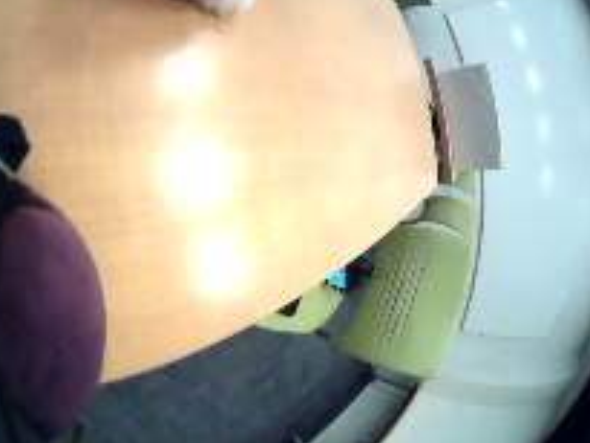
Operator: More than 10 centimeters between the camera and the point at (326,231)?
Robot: Yes.
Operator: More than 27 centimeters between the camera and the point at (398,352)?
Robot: Yes.
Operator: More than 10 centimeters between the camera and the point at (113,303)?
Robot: No.
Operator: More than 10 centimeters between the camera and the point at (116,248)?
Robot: No.
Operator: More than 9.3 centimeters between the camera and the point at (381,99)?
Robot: Yes.
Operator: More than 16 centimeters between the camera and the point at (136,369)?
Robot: No.
